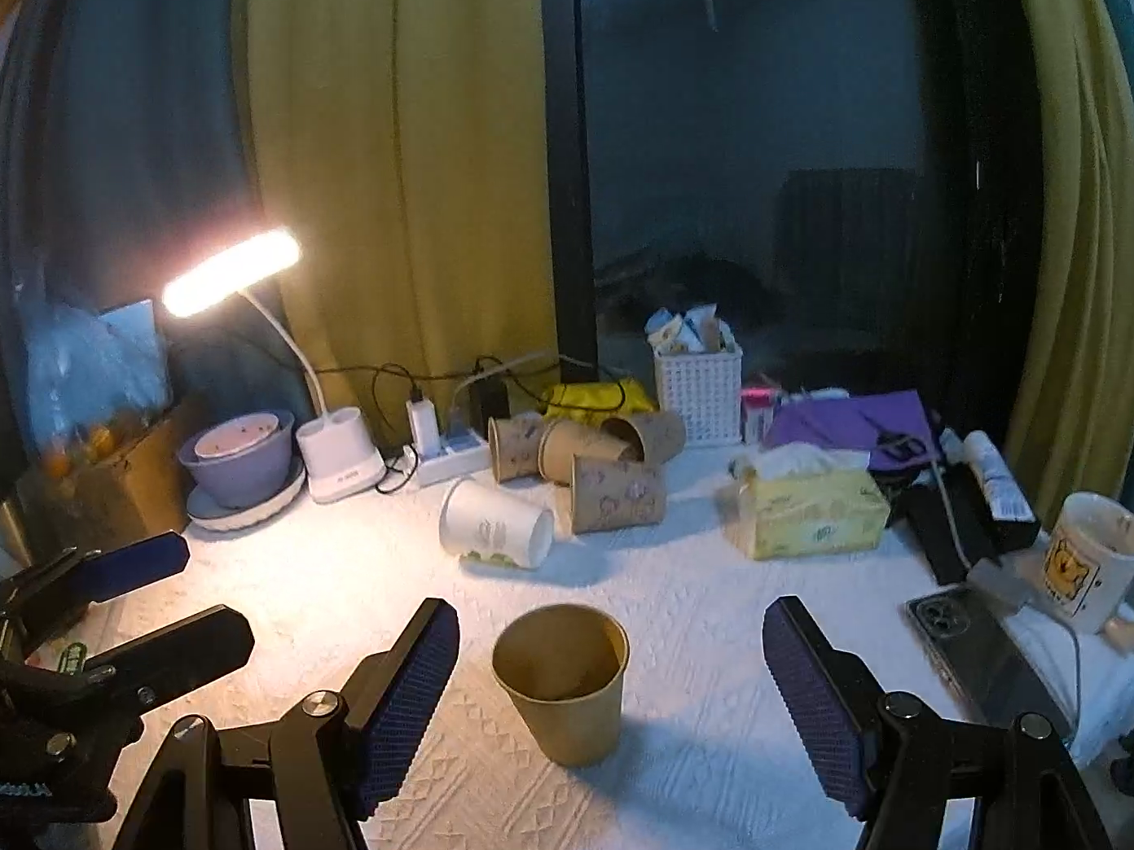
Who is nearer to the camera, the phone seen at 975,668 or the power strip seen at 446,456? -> The phone
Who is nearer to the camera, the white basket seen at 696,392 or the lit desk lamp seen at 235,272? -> The lit desk lamp
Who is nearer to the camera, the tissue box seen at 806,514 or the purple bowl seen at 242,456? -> The tissue box
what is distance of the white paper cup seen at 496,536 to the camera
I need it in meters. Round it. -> Approximately 0.39 meters
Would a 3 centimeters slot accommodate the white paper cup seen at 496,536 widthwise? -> Nope
